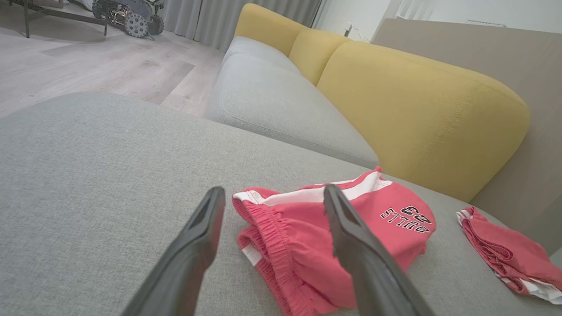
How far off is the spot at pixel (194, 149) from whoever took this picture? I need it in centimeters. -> The spot at pixel (194, 149) sits about 35.6 centimeters away.
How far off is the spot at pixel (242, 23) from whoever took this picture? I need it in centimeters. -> The spot at pixel (242, 23) sits about 262.1 centimeters away.
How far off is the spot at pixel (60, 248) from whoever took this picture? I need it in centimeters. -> The spot at pixel (60, 248) sits about 17.7 centimeters away.
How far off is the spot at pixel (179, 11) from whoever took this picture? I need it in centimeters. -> The spot at pixel (179, 11) sits about 315.3 centimeters away.
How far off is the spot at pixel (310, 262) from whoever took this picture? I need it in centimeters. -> The spot at pixel (310, 262) sits about 18.8 centimeters away.
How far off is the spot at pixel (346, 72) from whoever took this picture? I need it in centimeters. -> The spot at pixel (346, 72) sits about 134.7 centimeters away.
